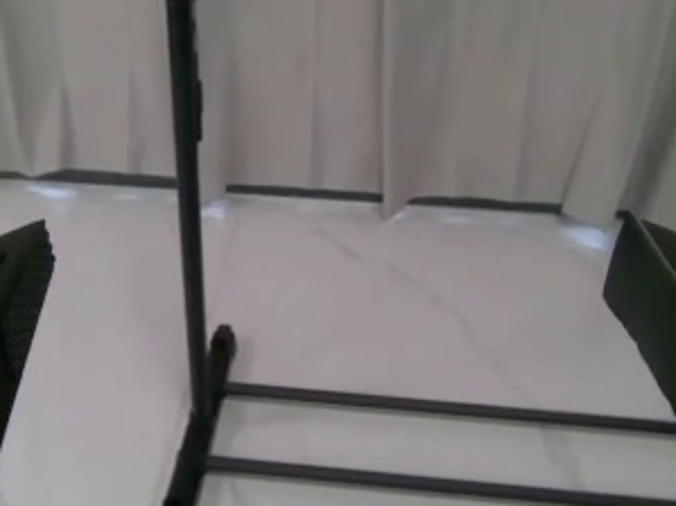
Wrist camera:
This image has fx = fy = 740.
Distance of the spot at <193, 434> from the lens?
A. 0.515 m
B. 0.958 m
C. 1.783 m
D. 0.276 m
B.
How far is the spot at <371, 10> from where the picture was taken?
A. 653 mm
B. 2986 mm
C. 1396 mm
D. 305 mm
C.
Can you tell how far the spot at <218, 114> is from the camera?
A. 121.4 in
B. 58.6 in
B.
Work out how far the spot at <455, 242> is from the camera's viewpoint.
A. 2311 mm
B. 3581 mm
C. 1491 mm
C.
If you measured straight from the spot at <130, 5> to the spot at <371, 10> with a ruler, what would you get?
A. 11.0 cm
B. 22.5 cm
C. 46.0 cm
C.
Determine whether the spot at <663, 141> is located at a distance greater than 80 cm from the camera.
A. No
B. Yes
B.
